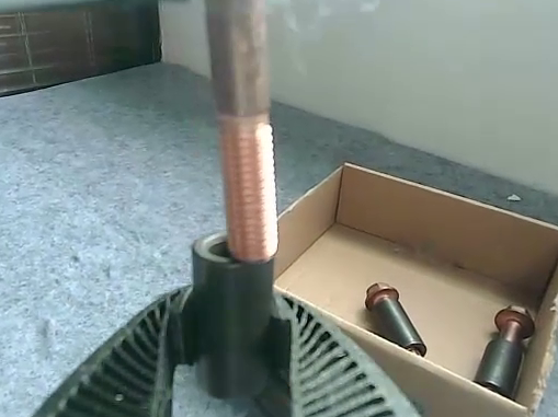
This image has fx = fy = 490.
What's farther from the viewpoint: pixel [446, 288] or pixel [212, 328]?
pixel [446, 288]
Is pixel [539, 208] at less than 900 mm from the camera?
yes
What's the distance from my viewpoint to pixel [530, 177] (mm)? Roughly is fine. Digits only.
447
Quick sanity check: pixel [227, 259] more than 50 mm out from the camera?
yes
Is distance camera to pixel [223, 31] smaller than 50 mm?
no
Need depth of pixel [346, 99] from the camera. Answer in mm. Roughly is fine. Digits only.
547
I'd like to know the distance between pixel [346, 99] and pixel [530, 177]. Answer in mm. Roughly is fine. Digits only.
201
